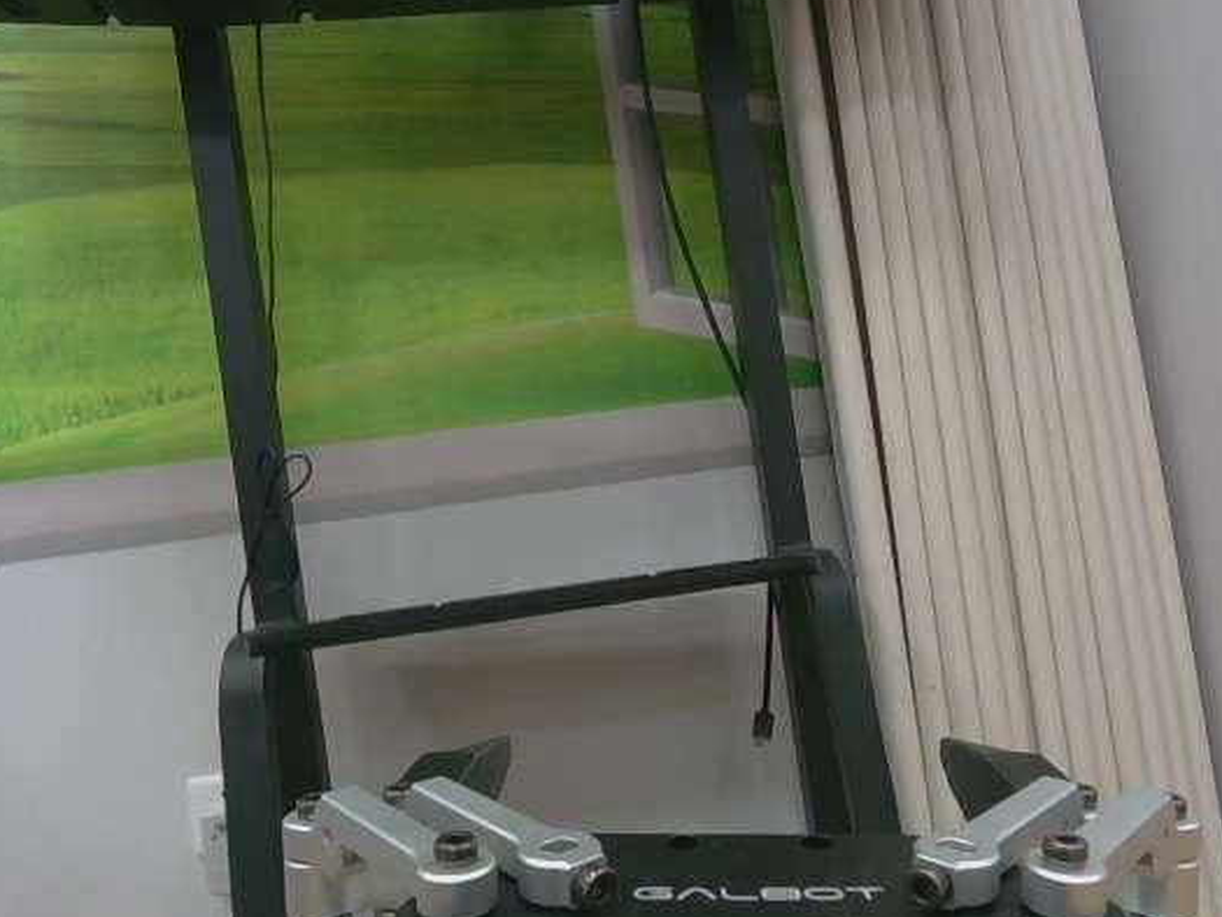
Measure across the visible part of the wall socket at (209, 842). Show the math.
Physical size ≈ 12.4 cm
Opposite edges: (204, 776), (213, 892)
Size in pixels = √((213 − 204)² + (892 − 776)²) = 116 px
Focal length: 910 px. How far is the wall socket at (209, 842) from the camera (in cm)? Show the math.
Distance from the camera = focal length × physical size / size in pixels = 910 × 12.4 / 116 = 97.3 cm
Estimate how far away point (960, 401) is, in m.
0.992
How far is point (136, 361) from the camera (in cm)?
98.1
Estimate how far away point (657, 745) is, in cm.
107.6
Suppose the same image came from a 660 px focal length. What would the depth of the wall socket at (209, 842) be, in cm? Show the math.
Distance from the camera = focal length × physical size / size in pixels = 660 × 12.4 / 116 = 70.6 cm
